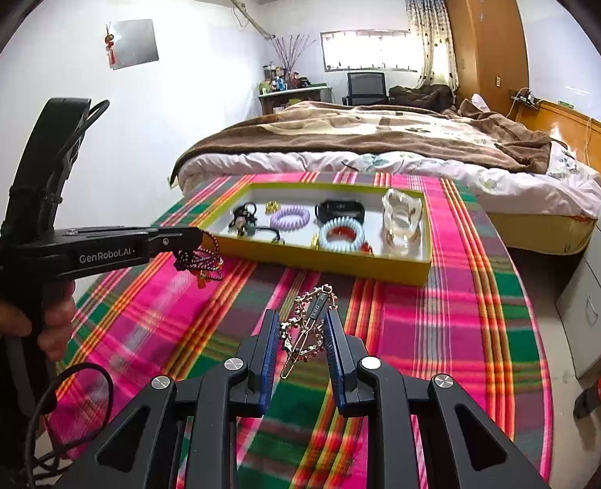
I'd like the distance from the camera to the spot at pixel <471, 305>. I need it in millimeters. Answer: 183 mm
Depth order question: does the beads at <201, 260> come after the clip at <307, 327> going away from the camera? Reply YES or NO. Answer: YES
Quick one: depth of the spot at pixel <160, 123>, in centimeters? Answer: 130.3 cm
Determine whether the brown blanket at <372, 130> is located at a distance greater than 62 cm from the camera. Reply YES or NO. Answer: YES
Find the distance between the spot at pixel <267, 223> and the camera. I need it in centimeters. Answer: 34.1 cm
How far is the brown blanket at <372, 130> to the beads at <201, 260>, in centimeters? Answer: 100.5 cm
